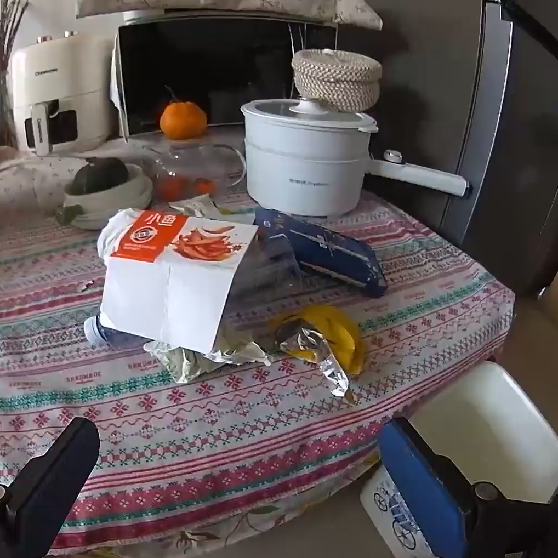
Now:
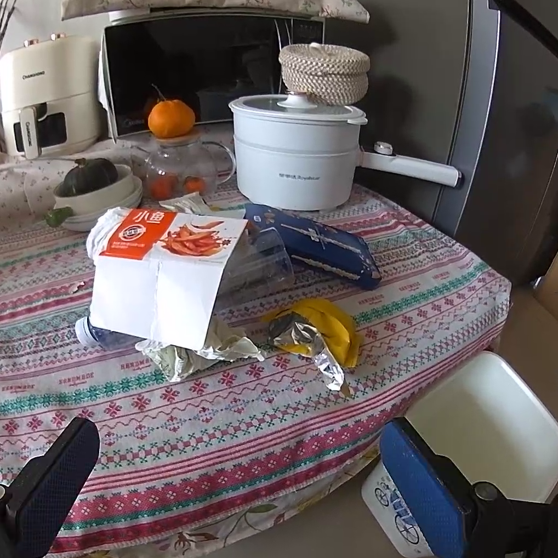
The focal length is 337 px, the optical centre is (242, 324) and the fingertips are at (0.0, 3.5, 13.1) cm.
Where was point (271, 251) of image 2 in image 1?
[280, 258]
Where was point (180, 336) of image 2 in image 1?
[189, 339]
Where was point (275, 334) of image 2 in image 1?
[281, 338]
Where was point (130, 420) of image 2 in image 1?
[136, 419]
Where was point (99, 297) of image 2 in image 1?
[110, 298]
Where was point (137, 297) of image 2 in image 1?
[147, 299]
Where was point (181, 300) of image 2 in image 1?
[191, 303]
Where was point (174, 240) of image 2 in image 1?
[185, 244]
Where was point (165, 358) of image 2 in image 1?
[172, 360]
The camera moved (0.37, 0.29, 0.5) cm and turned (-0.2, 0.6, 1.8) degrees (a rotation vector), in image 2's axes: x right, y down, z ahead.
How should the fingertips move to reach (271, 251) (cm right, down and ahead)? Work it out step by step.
Same point in image 1: (280, 258)
Lens distortion: small
Corrected for the turn = (280, 258) rotated by (0.2, -0.6, -1.8) degrees = (274, 256)
Parallax in y = 256 − 251 = 5 px, too small to triangulate
Depth ≈ 30.4 cm
Right of the camera = (x − centre x) × depth ÷ focal length = (271 − 242) × 30.4 ÷ 337 = 2.6 cm
Down from the camera = (y − centre y) × depth ÷ focal length = (251 − 324) × 30.4 ÷ 337 = -6.6 cm
Offset = (right, down, depth) − fingertips = (2.6, -6.6, 30.4) − (0.0, 3.5, 13.1) = (2.6, -10.1, 17.3) cm
Between the fingers? no
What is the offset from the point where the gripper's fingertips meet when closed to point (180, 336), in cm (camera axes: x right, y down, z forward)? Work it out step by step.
Same point in image 1: (189, 339)
Lens distortion: small
Corrected for the turn = (189, 339) rotated by (0.2, -0.6, -1.8) degrees = (186, 340)
Parallax in x = 186 − 180 = 6 px, too small to triangulate
Depth ≈ 26.3 cm
Right of the camera = (x − centre x) × depth ÷ focal length = (180 − 242) × 26.3 ÷ 337 = -4.8 cm
Down from the camera = (y − centre y) × depth ÷ focal length = (336 − 324) × 26.3 ÷ 337 = 0.9 cm
Offset = (right, down, depth) − fingertips = (-4.8, 0.9, 26.3) − (0.0, 3.5, 13.1) = (-4.8, -2.6, 13.2) cm
Between the fingers? no
